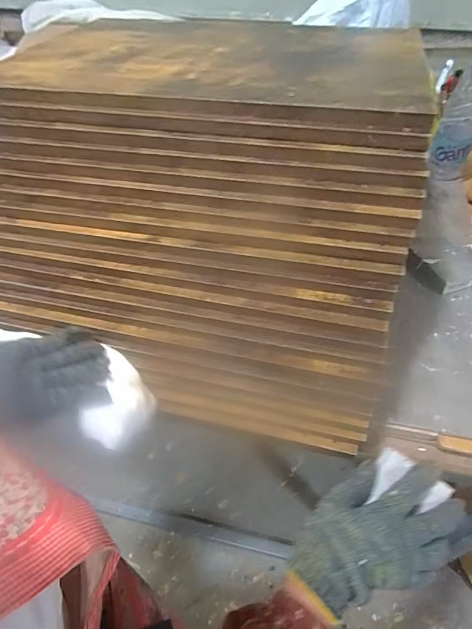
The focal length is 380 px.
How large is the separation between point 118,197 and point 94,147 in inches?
2.12

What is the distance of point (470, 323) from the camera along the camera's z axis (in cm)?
48.5

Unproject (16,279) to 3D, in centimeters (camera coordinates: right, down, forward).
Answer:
(-24.3, -3.3, 46.4)

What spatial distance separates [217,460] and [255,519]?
0.813 feet

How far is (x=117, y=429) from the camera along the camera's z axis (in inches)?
16.22

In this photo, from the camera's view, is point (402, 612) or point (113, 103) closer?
point (113, 103)

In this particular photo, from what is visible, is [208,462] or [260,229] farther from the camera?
[208,462]

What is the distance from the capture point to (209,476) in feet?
4.021

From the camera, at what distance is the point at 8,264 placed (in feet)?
1.527

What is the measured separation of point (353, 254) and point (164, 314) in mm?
201

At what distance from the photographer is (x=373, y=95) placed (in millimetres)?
377

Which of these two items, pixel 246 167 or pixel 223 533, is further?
pixel 223 533

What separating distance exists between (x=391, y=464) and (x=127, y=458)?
111.4 cm

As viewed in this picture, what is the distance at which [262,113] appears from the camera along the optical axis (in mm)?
379

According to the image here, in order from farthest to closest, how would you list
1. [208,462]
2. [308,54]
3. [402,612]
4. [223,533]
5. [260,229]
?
[208,462] → [223,533] → [402,612] → [308,54] → [260,229]

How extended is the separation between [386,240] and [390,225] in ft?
0.045

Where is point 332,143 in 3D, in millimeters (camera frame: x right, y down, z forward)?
(90, -150, 360)

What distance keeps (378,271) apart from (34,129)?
37.9cm

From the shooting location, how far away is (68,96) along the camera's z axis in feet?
1.411

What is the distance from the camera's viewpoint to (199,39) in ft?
1.783

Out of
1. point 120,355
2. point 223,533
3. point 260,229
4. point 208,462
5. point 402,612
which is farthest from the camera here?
point 208,462

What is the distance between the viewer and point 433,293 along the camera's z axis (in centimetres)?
52.4

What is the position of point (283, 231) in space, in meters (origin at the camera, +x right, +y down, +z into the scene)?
(0.049, -0.075, 0.376)
